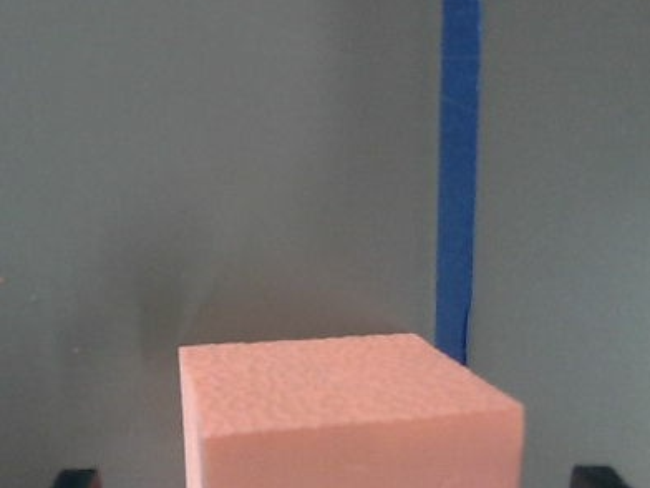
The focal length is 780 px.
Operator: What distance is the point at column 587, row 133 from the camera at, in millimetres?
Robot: About 200 millimetres.
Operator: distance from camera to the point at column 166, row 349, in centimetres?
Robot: 18.0 centimetres or so.
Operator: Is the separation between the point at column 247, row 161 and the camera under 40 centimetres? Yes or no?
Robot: yes
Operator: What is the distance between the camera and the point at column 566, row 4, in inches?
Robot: About 7.6 inches from the camera.
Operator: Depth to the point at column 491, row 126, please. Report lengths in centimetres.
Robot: About 19.4 centimetres from the camera.
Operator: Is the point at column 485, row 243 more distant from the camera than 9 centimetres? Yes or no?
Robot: yes
